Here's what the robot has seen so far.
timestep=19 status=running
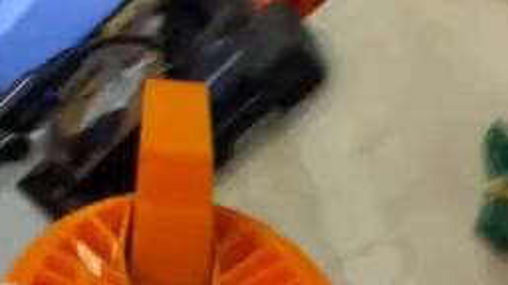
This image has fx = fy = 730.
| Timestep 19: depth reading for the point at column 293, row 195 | 0.72m |
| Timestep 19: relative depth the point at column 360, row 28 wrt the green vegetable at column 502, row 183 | 0.35m |
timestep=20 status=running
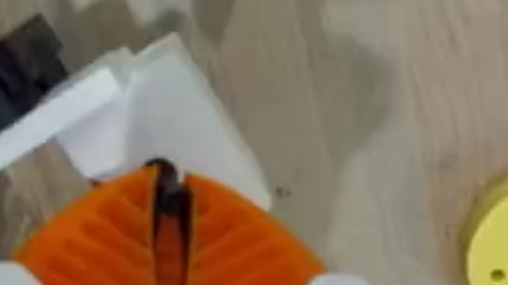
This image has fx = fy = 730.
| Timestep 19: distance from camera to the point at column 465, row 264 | 0.51m |
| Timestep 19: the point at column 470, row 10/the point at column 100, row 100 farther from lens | the point at column 100, row 100 |
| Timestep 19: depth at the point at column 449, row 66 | 0.69m |
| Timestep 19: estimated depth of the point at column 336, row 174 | 0.69m |
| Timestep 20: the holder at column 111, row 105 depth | 0.18m |
